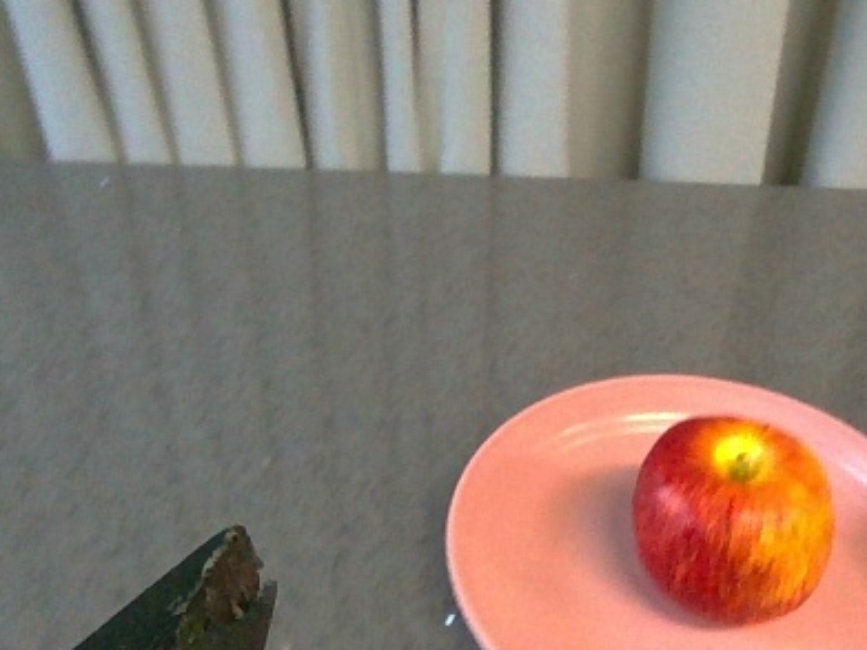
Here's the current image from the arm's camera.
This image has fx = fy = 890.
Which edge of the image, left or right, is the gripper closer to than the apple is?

left

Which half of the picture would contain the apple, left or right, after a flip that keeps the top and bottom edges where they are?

left

